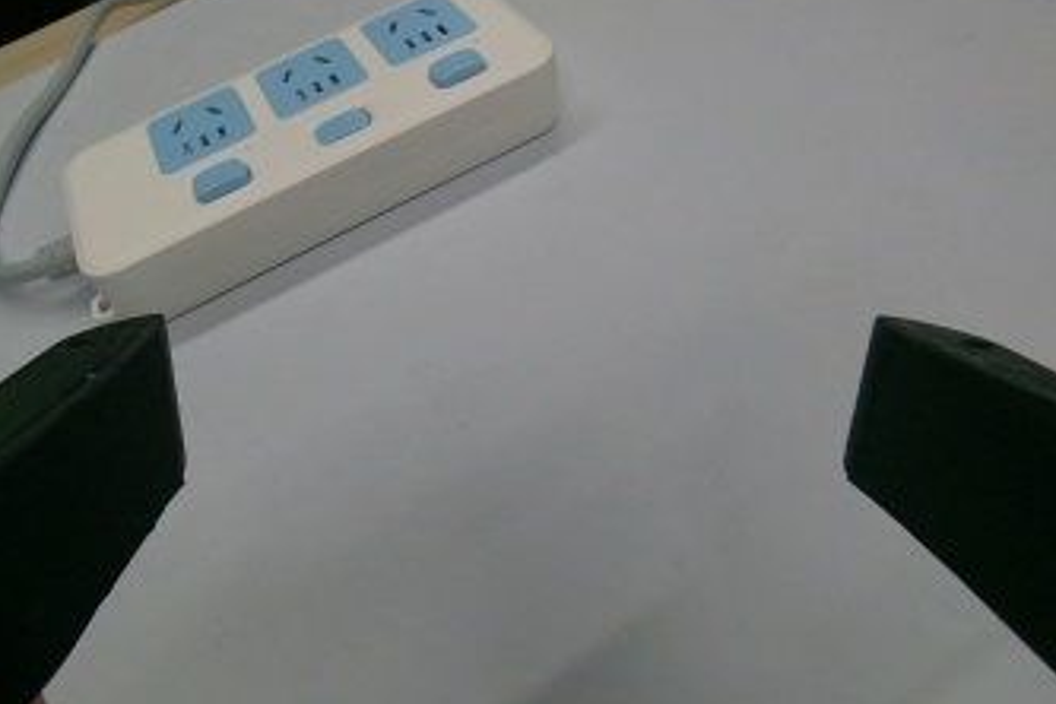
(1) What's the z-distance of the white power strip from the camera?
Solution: 21.0 centimetres
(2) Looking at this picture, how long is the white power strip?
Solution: 16.5 centimetres
